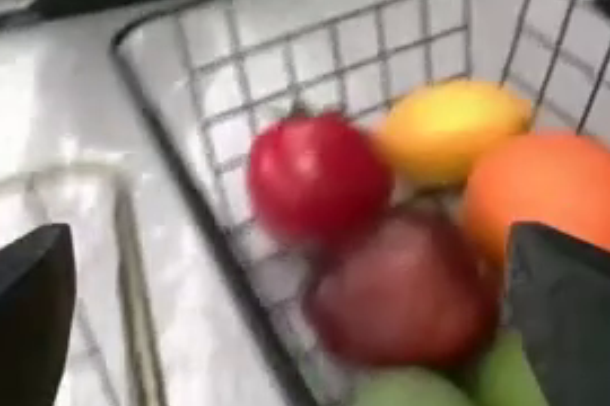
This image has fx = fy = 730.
Which direction on screen, down or up, brings the orange @ (554, 181) to the red fruit @ (398, 305)?
down

Is the red fruit @ (398, 305) positioned on the right or on the left of the orange @ (554, 181), as seen in the image?
left

Horizontal direction for moving the orange @ (554, 181) to the yellow lemon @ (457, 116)? (left/right)
left

Image-space vertical direction needed to move the orange @ (554, 181) onto the yellow lemon: up or down?
up

Would the gripper, opening to 6 inches, be too small for the red fruit @ (398, 305)? (yes/no)
no

